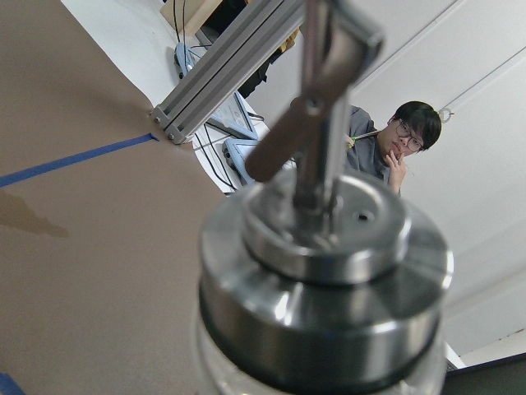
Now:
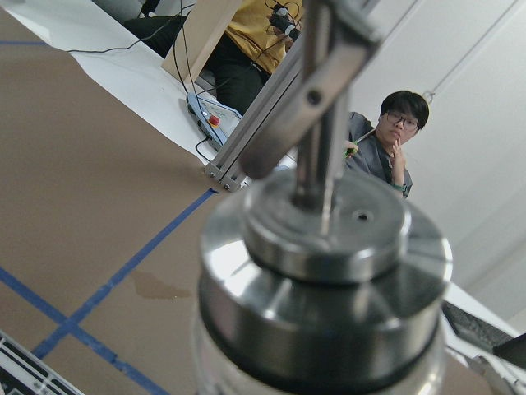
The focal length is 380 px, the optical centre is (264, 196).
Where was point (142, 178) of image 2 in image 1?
[64, 101]
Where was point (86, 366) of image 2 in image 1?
out of view
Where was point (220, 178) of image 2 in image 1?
[166, 125]
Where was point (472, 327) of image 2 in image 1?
hidden
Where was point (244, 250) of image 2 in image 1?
moved
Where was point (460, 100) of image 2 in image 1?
[473, 120]
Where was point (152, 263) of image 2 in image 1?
[30, 190]
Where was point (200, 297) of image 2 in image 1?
on the gripper
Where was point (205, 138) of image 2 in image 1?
hidden
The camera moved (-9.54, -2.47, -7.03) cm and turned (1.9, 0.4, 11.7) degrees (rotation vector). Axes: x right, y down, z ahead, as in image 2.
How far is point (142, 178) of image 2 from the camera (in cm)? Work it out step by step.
In image 1: (64, 101)
Lens distortion: small
Corrected for the turn = (64, 101) rotated by (-1.9, -0.4, -11.7) degrees = (48, 156)
Disparity in x = 48 - 142 = -94 px
Pixels from centre = 48 - 264 = -216 px
Depth = (focal length * move right - pixels from centre * move ahead) / disparity = (380 * (-9.54) - (-216) * (-7.03)) / (-94) = (-3625.2 - 1518.48) / (-94) = -5143.68 / (-94) = 54.7 cm
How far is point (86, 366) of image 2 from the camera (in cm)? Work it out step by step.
In image 1: out of view, so can't triangulate
Depth by eye ≈ 30.5 cm
